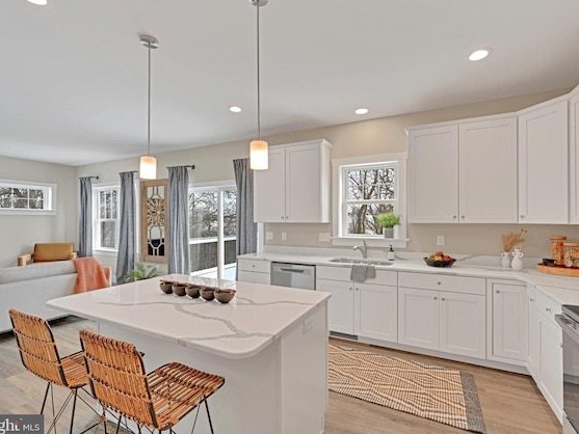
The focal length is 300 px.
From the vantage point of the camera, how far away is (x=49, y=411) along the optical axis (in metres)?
2.33

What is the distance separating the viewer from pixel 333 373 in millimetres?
2751

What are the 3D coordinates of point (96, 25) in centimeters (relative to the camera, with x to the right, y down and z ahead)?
(-131, -130, 210)

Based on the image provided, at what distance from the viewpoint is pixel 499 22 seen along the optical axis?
1.94 metres

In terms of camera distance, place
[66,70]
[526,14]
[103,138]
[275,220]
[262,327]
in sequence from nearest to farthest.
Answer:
[262,327] < [526,14] < [66,70] < [275,220] < [103,138]

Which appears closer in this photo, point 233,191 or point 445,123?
point 445,123

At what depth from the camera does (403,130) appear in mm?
3643

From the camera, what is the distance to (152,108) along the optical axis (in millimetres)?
3630

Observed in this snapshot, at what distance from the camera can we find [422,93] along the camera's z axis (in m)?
3.07

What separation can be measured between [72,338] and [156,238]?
101 inches

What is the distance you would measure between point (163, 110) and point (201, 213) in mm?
2242

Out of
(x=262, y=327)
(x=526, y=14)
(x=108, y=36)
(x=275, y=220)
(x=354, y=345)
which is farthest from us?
(x=275, y=220)

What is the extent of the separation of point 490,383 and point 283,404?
2114 millimetres

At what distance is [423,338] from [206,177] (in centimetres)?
416

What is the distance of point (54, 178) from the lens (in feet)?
23.2

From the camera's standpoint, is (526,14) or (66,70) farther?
(66,70)

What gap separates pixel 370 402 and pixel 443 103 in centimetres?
310

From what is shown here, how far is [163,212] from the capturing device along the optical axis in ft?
19.4

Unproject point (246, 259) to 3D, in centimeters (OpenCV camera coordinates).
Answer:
(-57, 57, 409)

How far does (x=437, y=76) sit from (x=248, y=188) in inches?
114

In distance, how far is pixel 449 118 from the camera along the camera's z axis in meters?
3.36

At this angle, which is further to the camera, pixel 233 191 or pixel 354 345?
pixel 233 191

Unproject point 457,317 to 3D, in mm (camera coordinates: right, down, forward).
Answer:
(1621, 963, 2798)
